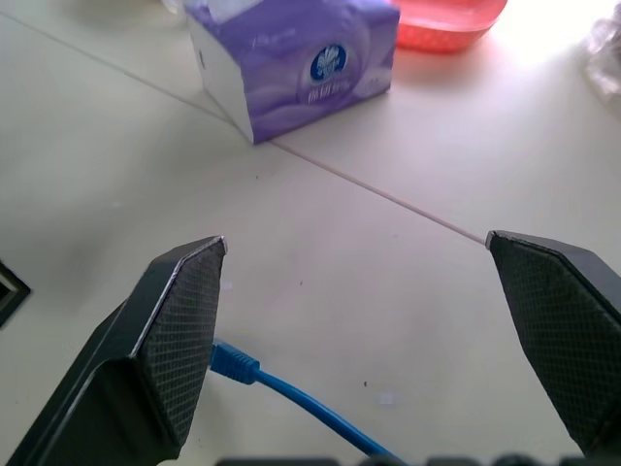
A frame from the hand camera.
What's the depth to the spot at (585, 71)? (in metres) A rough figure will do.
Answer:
Estimated at 0.30m.
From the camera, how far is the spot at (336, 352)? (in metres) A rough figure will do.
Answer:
Approximately 0.16m.
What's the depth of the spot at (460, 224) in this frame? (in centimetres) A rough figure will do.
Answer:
It's roughly 21cm from the lens.
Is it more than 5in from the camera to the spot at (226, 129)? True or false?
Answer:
true
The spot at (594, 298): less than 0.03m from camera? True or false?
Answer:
false
